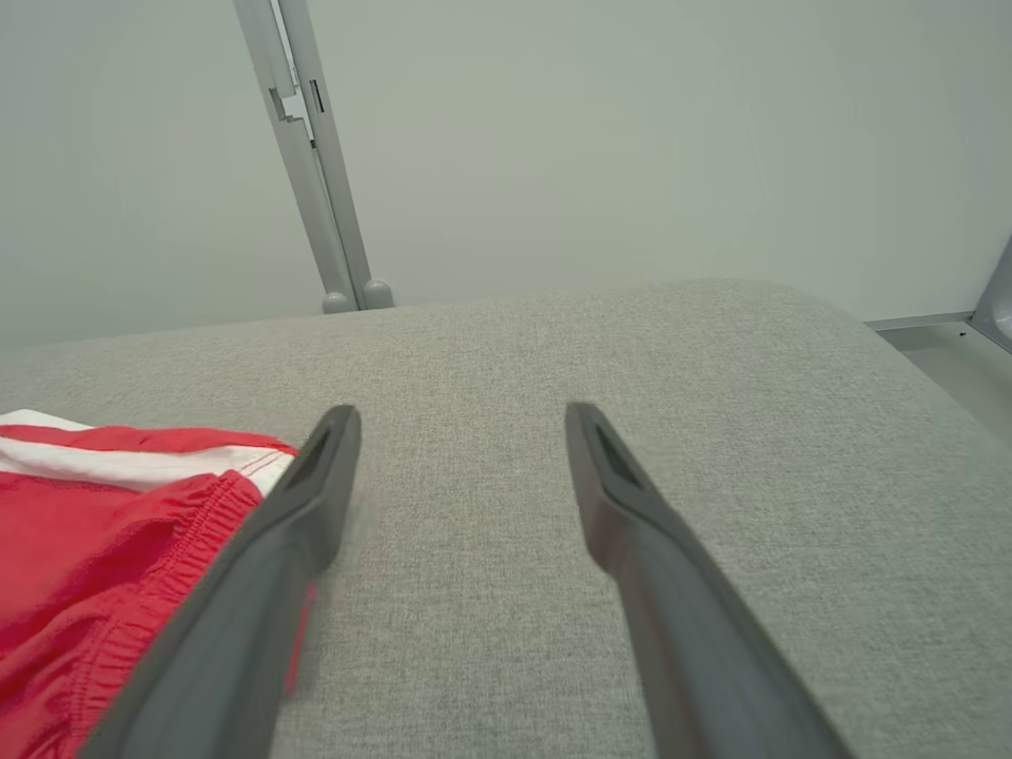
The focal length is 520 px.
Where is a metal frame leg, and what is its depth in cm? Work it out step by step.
Location: (308, 148)
Endpoints: (284, 162), (339, 145)
Apparent size = sqrt((339 - 284)**2 + (162 - 145)**2) = 58 px
True size ~ 7.0 cm
Distance from the camera = focal length * true size / apparent size = 520 * 7.0 / 58 = 62.8 cm
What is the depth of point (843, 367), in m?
0.287
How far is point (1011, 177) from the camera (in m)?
0.625
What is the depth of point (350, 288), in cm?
72.8
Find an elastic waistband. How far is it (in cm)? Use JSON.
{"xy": [181, 539], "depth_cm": 20.9}
